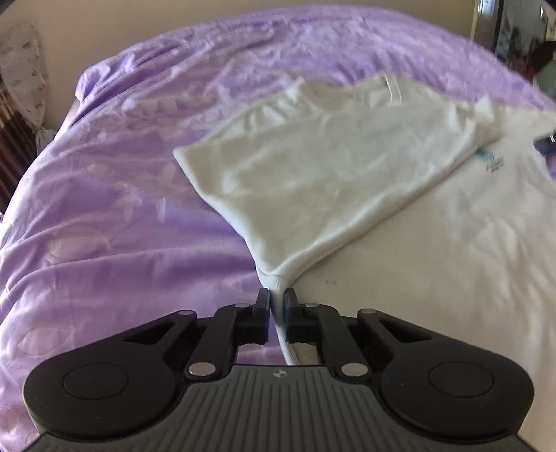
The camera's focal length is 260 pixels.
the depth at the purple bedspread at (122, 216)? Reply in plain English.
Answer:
The purple bedspread at (122, 216) sits about 0.226 m away.
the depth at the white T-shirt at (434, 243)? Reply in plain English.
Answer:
The white T-shirt at (434, 243) sits about 0.203 m away.
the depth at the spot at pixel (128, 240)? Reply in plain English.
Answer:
The spot at pixel (128, 240) sits about 0.211 m away.
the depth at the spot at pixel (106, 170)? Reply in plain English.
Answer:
The spot at pixel (106, 170) sits about 0.255 m away.
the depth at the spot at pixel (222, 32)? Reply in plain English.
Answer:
The spot at pixel (222, 32) sits about 0.619 m away.
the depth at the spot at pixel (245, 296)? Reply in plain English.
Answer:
The spot at pixel (245, 296) sits about 0.181 m away.
